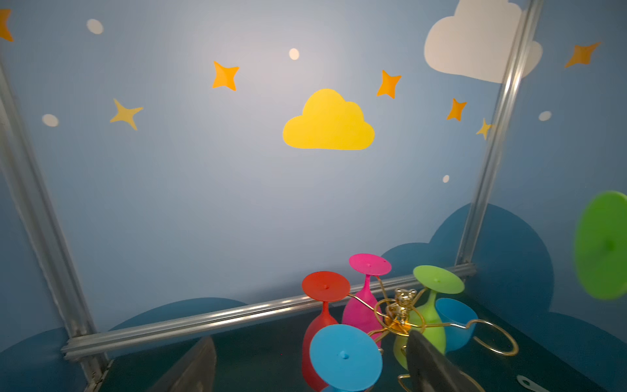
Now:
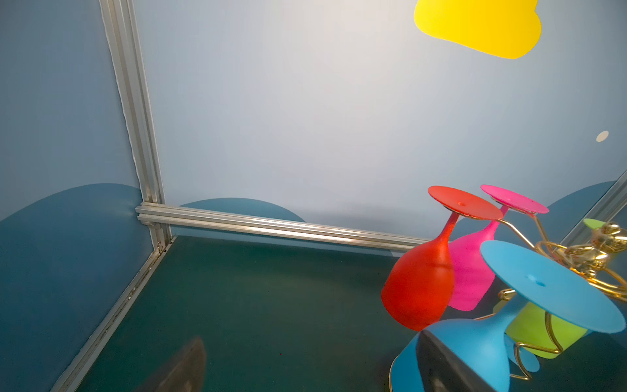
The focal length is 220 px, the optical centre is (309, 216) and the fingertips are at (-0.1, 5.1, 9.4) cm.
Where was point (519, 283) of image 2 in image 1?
[328, 363]
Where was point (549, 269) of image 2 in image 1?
[355, 341]
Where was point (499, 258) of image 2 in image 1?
[320, 344]
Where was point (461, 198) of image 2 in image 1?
[327, 280]
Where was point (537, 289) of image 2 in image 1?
[339, 364]
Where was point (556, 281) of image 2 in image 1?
[356, 350]
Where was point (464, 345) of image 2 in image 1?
out of view
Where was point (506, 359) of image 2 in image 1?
out of view
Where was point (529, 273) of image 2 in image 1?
[342, 350]
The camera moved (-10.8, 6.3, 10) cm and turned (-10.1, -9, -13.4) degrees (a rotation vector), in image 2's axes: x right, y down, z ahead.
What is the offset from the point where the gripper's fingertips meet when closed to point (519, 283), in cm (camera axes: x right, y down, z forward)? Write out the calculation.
In image 1: (328, 363)
Lens distortion: small
Corrected for the turn = (328, 363) rotated by (10.1, 9, 13.4) degrees = (332, 318)
Shift in x = 332 - 519 = -187 px
Pixels from centre = 332 - 309 = 23 px
Depth = (focal length * move right - pixels from centre * move ahead) / shift = (220 * (-10.8) - 23 * 10) / (-187) = (-2376 - 230) / (-187) = -2606 / (-187) = 13.9 cm
Right of the camera: about 13.3 cm
Down from the camera: about 3.9 cm
Offset = (right, down, depth) - fingertips = (13.3, 3.9, 13.9) - (-0.1, 5.1, 9.4) = (13.4, -1.2, 4.5) cm
Is that point where the fingertips would close? no
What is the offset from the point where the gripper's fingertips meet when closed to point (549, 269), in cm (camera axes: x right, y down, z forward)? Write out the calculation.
In image 1: (355, 341)
Lens distortion: small
Corrected for the turn = (355, 341) rotated by (10.1, 9, 13.4) degrees = (362, 308)
Shift in x = 362 - 549 = -187 px
Pixels from centre = 362 - 309 = 53 px
Depth = (focal length * move right - pixels from centre * move ahead) / shift = (220 * (-10.8) - 53 * 10) / (-187) = (-2376 - 530) / (-187) = -2906 / (-187) = 15.5 cm
Right of the camera: about 16.9 cm
Down from the camera: about 3.4 cm
Offset = (right, down, depth) - fingertips = (16.9, 3.4, 15.5) - (-0.1, 5.1, 9.4) = (17.0, -1.7, 6.1) cm
Is that point where the fingertips would close? no
